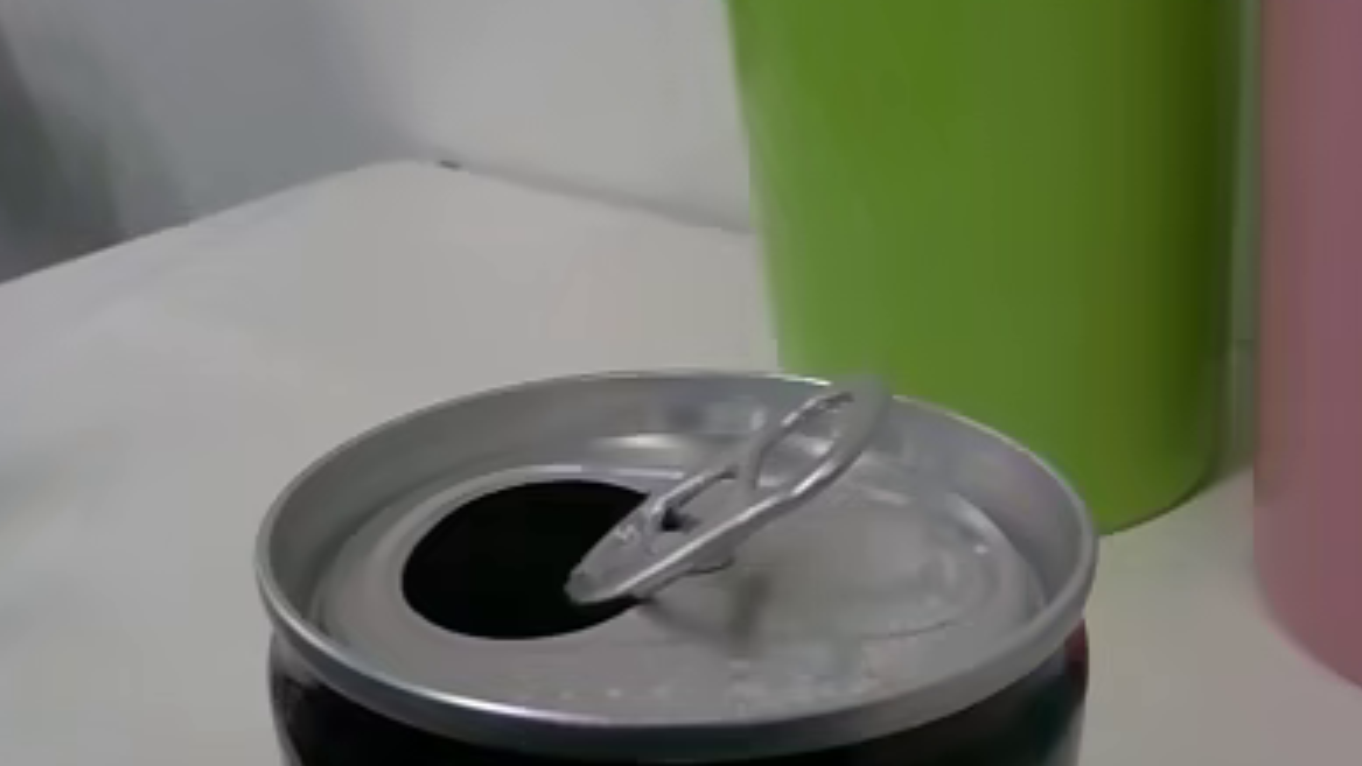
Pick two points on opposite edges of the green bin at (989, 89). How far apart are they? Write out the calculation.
Actual size ≈ 14.3 cm
Edges: (752, 183), (1234, 116)
Size in the image = √((1234 − 752)² + (183 − 116)²) = 487 px
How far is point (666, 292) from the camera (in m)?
0.682
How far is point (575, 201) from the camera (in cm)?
84.5
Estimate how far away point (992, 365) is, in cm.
40.3
